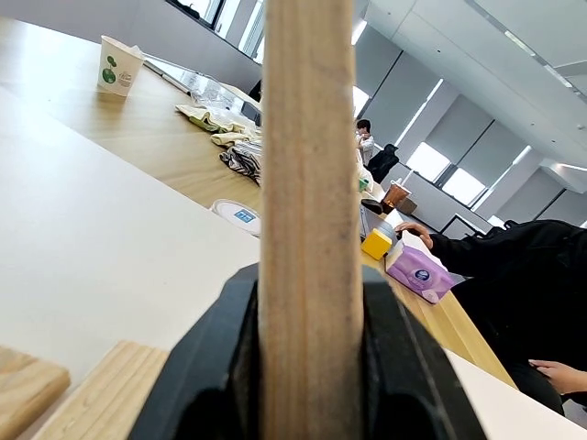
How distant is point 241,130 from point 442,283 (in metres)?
0.62

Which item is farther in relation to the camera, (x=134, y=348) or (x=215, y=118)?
(x=215, y=118)

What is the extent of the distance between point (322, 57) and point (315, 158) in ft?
0.09

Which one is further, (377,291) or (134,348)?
(134,348)

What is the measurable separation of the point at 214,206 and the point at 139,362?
0.886 ft

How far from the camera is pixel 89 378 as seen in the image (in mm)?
145

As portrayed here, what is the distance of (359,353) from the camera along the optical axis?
0.201 feet

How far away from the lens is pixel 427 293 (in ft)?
1.86

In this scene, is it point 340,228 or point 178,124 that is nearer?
point 340,228

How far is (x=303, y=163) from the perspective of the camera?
6.6 cm

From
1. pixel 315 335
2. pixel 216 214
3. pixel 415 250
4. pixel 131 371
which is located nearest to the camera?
pixel 315 335

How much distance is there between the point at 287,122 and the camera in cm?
6.7

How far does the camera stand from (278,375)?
6.1 centimetres

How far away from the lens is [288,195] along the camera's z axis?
0.07 metres

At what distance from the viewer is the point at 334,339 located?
61 millimetres

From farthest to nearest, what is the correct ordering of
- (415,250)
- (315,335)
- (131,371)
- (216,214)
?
1. (415,250)
2. (216,214)
3. (131,371)
4. (315,335)

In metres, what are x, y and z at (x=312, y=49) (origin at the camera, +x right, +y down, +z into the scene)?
(0.002, -0.048, 0.069)

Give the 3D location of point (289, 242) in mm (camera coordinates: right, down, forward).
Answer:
(-3, 0, 63)

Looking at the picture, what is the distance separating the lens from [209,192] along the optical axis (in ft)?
1.44

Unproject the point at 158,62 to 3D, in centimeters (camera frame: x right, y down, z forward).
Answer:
(-48.1, -59.8, 93.0)

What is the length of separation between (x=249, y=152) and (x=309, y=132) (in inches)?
22.54
